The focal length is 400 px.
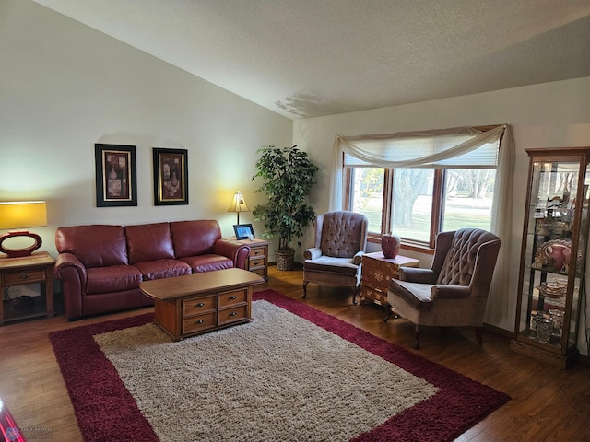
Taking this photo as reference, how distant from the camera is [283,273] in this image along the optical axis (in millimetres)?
5984

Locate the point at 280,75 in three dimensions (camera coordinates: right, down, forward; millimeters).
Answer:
(-170, -1724, 4707)

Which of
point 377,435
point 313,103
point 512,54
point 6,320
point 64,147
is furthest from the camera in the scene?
point 313,103

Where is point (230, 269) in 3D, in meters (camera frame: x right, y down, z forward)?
(-0.71, 0.53, 4.33)

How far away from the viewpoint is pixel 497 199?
3803mm

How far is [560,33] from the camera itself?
284cm

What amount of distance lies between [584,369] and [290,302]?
2.77 metres

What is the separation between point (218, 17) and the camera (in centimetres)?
368

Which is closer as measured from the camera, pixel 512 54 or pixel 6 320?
pixel 512 54

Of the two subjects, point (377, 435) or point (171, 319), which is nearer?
point (377, 435)

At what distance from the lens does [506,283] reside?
150 inches

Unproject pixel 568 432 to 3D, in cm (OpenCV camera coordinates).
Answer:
(166, 129, 241)

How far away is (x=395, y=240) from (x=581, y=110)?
6.69ft

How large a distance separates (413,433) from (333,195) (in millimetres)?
3725

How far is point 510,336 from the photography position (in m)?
3.79

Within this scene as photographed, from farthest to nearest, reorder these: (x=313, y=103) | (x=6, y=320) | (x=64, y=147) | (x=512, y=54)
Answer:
(x=313, y=103) → (x=64, y=147) → (x=6, y=320) → (x=512, y=54)

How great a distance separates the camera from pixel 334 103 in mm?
5227

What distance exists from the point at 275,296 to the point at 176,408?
2399mm

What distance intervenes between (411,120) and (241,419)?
373 cm

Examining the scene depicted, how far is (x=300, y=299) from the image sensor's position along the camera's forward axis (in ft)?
15.5

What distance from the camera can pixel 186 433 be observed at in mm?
2270

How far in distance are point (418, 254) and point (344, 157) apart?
1.82 meters

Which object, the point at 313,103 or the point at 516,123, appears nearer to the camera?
the point at 516,123
